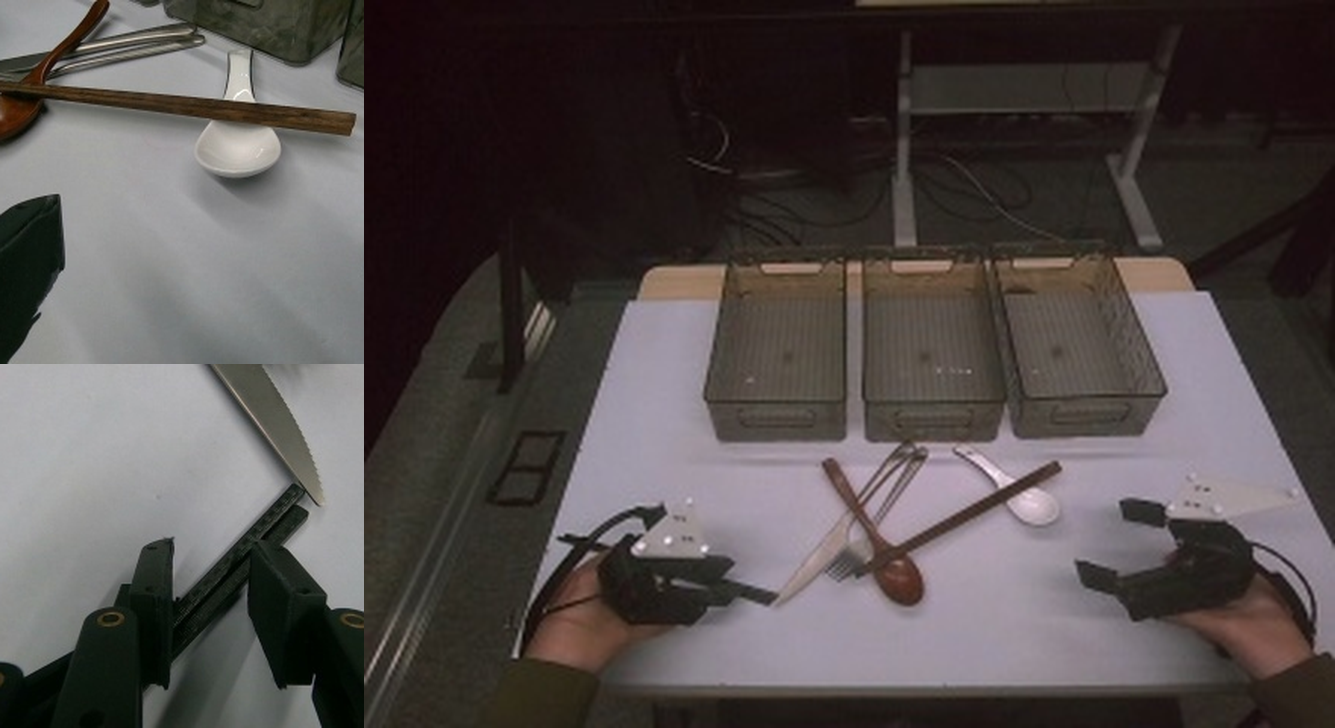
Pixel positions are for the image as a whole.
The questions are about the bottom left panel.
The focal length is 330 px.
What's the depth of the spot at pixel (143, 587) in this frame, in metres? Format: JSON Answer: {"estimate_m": 0.076}
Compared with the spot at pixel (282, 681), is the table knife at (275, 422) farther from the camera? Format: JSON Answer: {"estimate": true}
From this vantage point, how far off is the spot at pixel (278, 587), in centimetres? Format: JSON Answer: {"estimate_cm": 7.6}
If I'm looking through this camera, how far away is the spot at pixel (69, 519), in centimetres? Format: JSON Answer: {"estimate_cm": 12.6}
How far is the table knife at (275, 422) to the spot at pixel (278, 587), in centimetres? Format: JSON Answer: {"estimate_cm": 8.4}
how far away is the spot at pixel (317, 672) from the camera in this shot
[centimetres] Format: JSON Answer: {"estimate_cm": 7.2}
